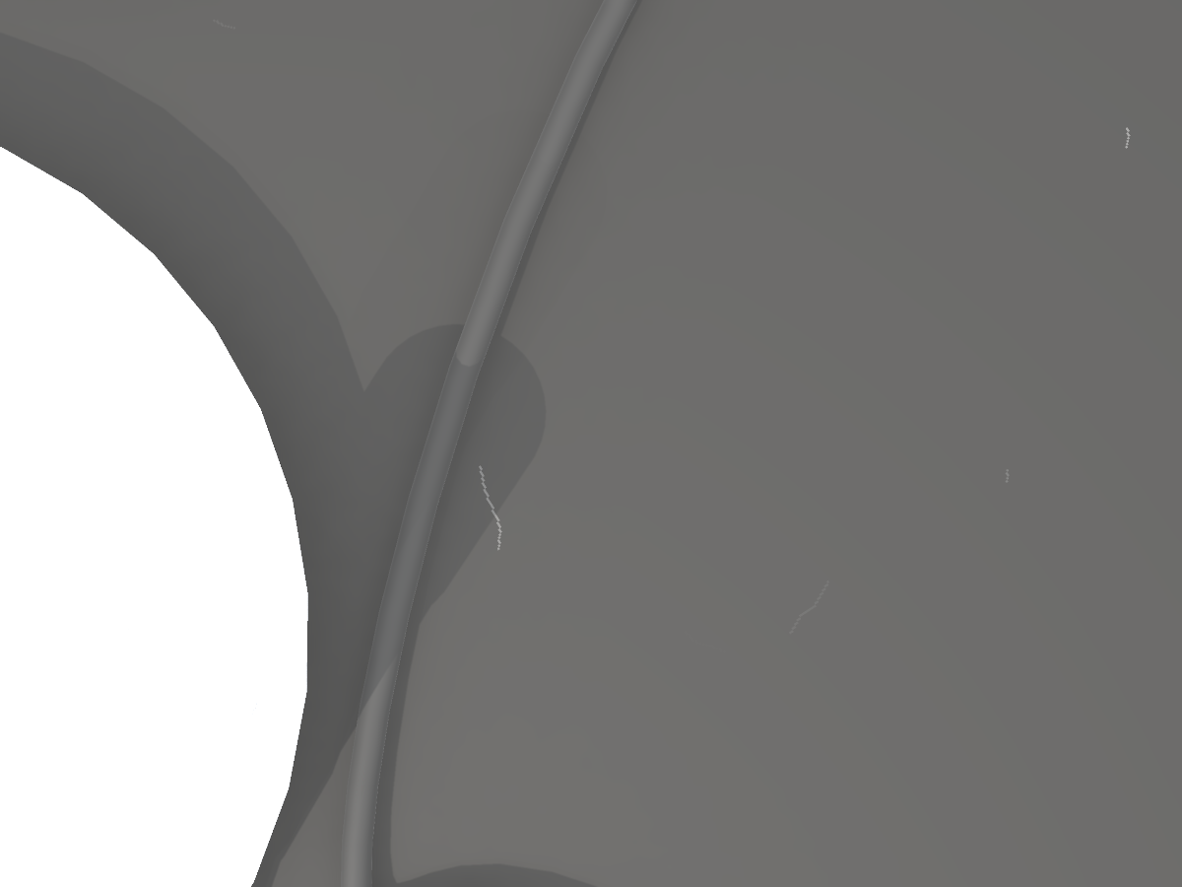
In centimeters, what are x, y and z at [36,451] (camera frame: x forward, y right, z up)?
(43.4, -11.6, -0.2)

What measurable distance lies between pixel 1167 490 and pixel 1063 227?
0.196 ft

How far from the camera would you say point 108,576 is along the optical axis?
430 mm

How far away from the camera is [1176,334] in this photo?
441 mm

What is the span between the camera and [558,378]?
44.0 centimetres

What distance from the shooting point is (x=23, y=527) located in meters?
0.43

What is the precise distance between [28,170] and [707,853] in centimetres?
19.9

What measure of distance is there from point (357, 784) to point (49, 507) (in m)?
0.09

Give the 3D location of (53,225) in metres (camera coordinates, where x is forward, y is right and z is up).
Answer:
(0.427, -0.110, 0.045)

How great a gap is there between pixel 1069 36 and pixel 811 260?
2.91 inches

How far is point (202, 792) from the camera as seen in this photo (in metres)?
0.42

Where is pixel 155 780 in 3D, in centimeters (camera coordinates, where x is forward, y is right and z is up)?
(42.2, -8.8, -6.8)

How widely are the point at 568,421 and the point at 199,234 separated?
88mm

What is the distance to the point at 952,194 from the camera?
0.44 metres

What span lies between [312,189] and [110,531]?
3.30 inches

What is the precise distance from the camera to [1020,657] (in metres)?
0.43

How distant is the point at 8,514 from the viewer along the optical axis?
17.08 inches

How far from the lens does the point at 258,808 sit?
41.6 cm
